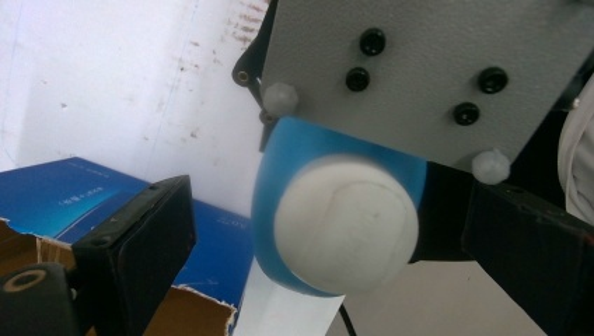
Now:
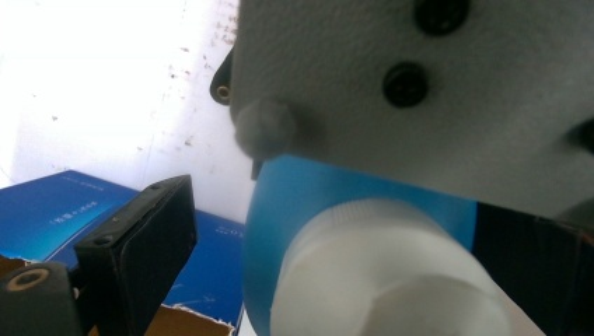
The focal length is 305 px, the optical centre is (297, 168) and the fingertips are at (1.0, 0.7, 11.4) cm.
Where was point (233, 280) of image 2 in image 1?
[234, 267]
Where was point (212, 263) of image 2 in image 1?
[214, 250]
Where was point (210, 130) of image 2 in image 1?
[216, 123]
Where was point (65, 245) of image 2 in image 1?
[74, 225]
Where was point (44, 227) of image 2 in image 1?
[52, 207]
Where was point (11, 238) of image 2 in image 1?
[20, 216]
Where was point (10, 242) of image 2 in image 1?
[19, 220]
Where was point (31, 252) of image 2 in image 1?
[42, 229]
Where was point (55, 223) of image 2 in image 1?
[63, 204]
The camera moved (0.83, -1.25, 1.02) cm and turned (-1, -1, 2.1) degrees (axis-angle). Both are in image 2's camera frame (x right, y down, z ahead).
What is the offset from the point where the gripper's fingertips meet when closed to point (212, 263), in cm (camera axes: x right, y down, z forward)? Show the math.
Same point in image 1: (214, 250)
Lens distortion: small
Without the rotation = (214, 250) rotated by (1, 1, -2.1) degrees = (223, 247)
Shift in y = 247 - 263 = -16 px
Pixels from centre = 247 - 168 = 79 px
Depth = (focal length * move down - pixels from centre * move ahead) / shift = (305 * (-1.25) - 79 * 1.02) / (-16) = (-381.25 - 80.58) / (-16) = -461.83 / (-16) = 28.9 cm
Right of the camera = (x - centre x) * depth / focal length = (212 - 297) * 28.9 / 305 = -8.1 cm
Down from the camera = (y - centre y) * depth / focal length = (263 - 168) * 28.9 / 305 = 9.0 cm
Offset = (right, down, depth) - fingertips = (-8.1, 9.0, 28.9) - (1.0, 0.7, 11.4) = (-9.1, 8.3, 17.5) cm
Is that point where the fingertips would close? no
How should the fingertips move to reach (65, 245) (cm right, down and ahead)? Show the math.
Same point in image 1: (74, 225)
Lens distortion: small
Without the rotation = (74, 225) rotated by (1, 1, -2.1) degrees = (85, 227)
Shift in x = 85 - 65 = 20 px
Pixels from centre = 85 - 297 = -212 px
Depth = (focal length * move right - pixels from centre * move ahead) / shift = (305 * 0.83 - (-212) * 1.02) / 20 = (253.15 - (-216.24)) / 20 = 469.39 / 20 = 23.5 cm
Right of the camera: about -18.1 cm
Down from the camera: about 6.0 cm
Offset = (right, down, depth) - fingertips = (-18.1, 6.0, 23.5) - (1.0, 0.7, 11.4) = (-19.1, 5.3, 12.1) cm
Is that point where the fingertips would close? no
